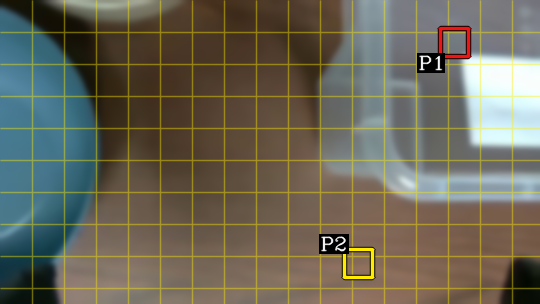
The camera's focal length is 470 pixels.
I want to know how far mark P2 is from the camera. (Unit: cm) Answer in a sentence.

The camera is 33 cm from mark P2.

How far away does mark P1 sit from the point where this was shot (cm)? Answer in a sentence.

It's 36 cm away.

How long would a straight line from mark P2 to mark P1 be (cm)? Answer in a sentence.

That's roughly 19 cm.

